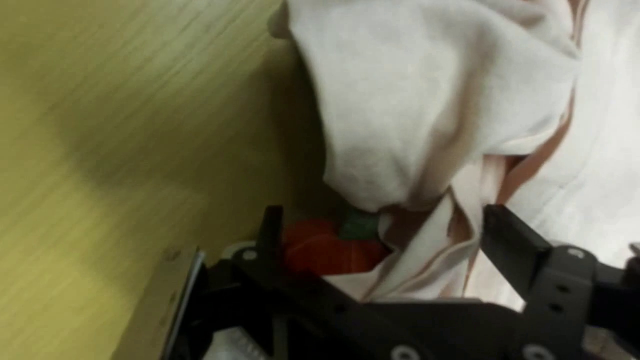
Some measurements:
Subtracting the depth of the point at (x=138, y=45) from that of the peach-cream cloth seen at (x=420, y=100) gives -22 mm.
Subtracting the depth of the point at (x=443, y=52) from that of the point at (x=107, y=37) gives 21 mm.
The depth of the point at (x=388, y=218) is 155 mm.
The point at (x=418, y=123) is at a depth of 139 mm.
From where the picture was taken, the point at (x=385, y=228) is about 154 mm away.
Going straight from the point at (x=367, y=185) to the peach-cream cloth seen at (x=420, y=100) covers 37 mm.
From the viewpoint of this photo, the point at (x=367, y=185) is 143 mm away.
